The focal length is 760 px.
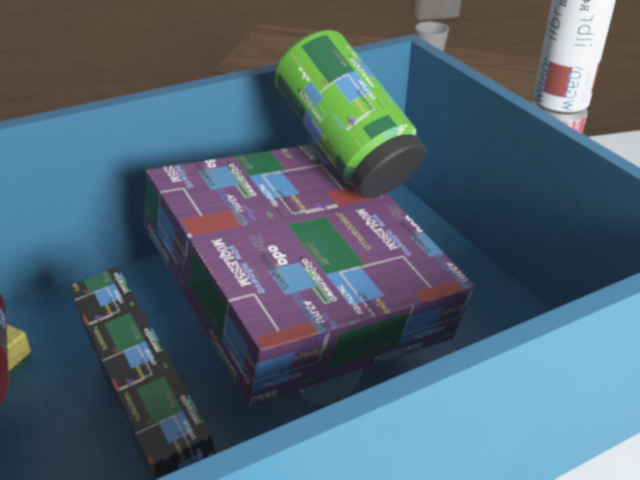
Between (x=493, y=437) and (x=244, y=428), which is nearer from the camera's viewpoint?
(x=493, y=437)

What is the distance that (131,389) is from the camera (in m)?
0.49

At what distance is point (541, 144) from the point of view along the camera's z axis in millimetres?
645

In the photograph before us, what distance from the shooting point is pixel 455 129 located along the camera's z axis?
74.6cm

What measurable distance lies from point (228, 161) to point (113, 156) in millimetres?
109

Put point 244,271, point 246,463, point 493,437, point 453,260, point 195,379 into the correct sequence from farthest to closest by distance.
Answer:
point 453,260 → point 195,379 → point 244,271 → point 493,437 → point 246,463

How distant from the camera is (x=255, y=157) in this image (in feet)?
2.15

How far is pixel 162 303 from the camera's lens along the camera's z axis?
27.32 inches

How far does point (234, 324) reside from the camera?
1.683 feet

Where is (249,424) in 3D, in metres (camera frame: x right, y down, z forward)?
(-0.054, 0.142, 0.584)

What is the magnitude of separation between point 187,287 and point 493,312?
28.4cm

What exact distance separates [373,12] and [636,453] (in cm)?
309.8

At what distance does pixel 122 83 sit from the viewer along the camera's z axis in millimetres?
2801

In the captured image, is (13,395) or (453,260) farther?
(453,260)

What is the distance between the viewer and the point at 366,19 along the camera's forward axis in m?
3.36

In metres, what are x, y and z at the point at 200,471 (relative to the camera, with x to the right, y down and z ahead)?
(-0.055, 0.107, 0.352)

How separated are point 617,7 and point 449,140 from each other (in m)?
3.21
